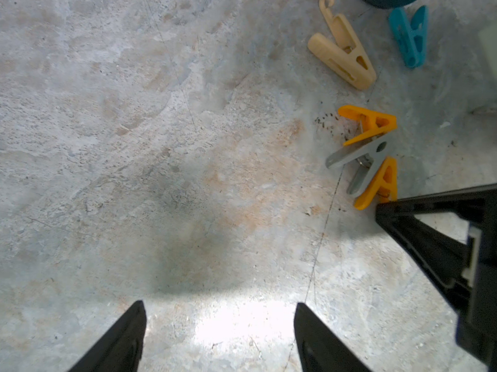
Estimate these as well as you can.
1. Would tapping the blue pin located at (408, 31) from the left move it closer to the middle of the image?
no
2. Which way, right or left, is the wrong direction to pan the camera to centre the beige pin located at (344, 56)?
left
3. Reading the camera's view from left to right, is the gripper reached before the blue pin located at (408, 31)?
yes
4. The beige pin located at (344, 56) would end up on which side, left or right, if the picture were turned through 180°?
left
